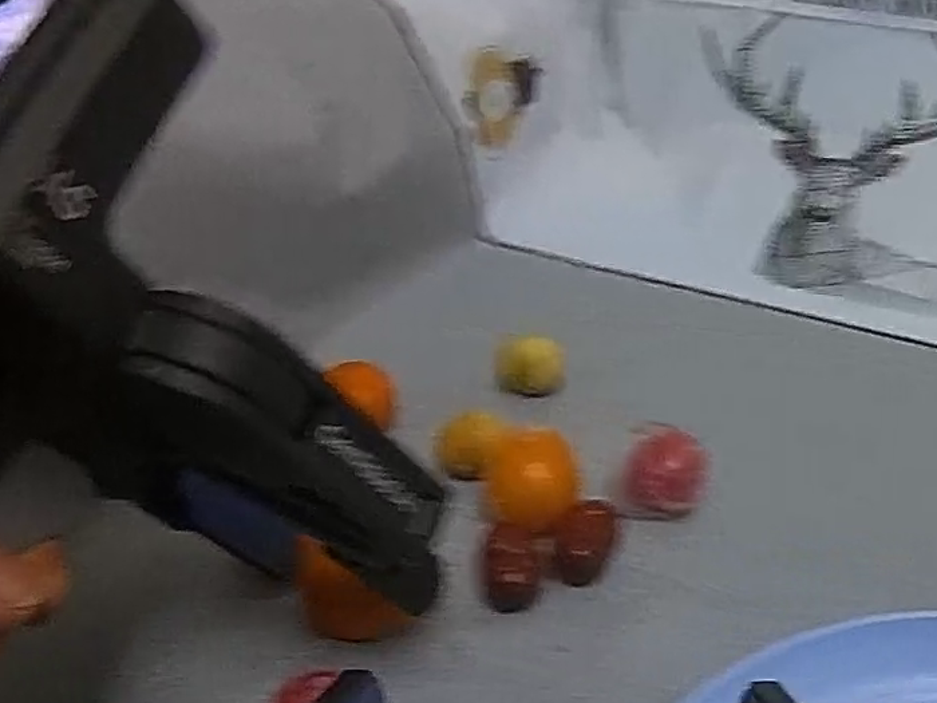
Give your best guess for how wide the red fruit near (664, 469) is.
29mm
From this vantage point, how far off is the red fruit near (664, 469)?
352mm
